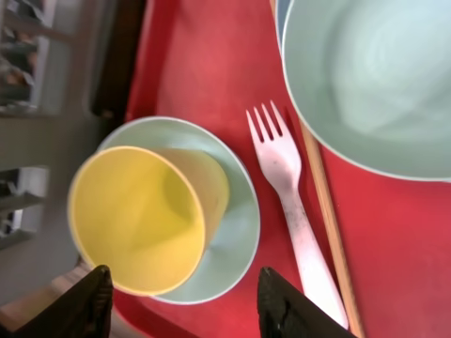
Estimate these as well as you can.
- Which border of the frame, right or left, lies nearest the red tray at (413, 223)?
- Right.
- Which side, left or right, should the arm veer to deliberately nudge the cup at (147, 201)?
- Left.
